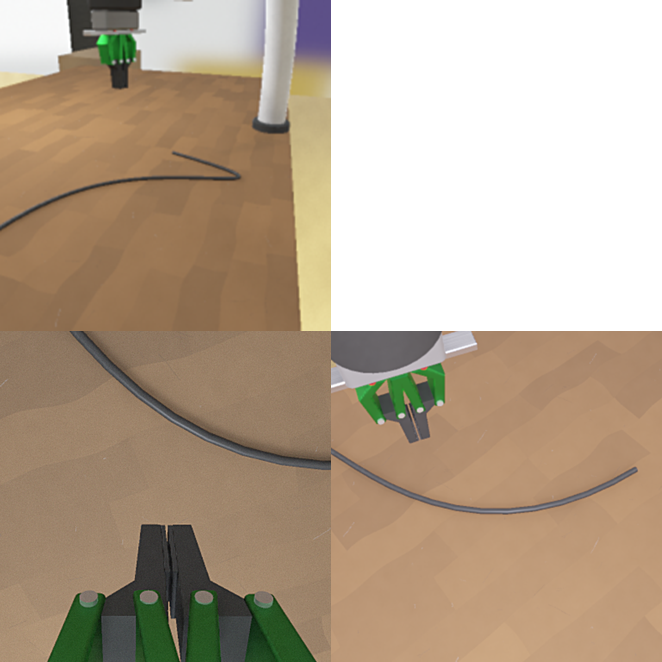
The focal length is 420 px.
camera-to-point (280, 382) distance (mm): 281
more remote of point (149, 366) and point (265, 532): point (265, 532)
point (235, 579) distance from viewpoint (mm): 347
point (238, 447) observed depth (mm): 292
Distance (point (280, 382), point (235, 579)) (mm): 159
point (97, 541) camera depth (mm): 323
point (222, 545) camera range (mm): 332
